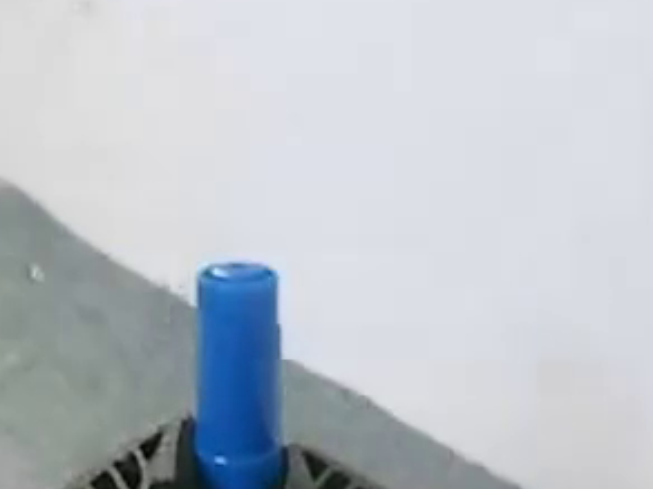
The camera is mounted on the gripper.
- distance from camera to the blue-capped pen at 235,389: 12.4 cm
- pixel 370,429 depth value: 59.5 cm
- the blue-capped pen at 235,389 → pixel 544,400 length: 44.3 cm
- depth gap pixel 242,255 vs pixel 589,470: 11.5 cm
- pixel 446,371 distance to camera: 58.0 cm
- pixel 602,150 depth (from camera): 47.5 cm
